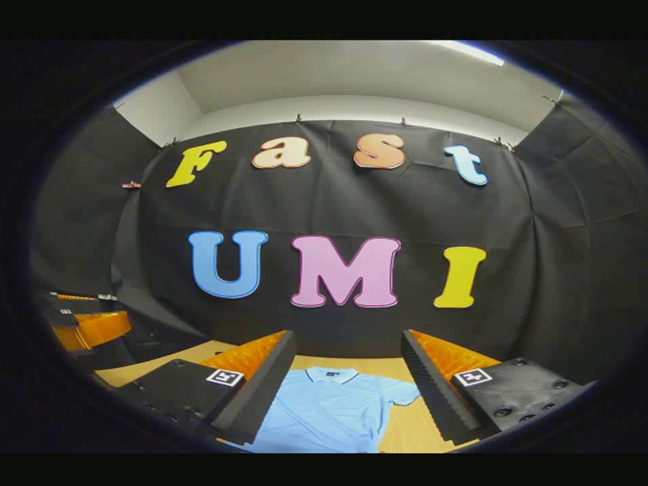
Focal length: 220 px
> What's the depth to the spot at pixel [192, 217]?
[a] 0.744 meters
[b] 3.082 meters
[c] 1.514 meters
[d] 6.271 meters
[a]
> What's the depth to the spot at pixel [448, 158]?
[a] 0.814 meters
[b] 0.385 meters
[a]
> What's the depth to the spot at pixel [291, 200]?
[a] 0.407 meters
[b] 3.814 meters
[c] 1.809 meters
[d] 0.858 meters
[d]
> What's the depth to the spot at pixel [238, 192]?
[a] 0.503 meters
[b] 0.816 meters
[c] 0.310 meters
[b]
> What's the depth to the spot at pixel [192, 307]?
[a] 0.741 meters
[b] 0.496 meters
[a]
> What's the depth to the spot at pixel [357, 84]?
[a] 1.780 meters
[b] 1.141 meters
[b]
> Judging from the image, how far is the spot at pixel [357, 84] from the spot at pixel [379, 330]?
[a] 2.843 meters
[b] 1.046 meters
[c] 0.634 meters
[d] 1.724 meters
[d]
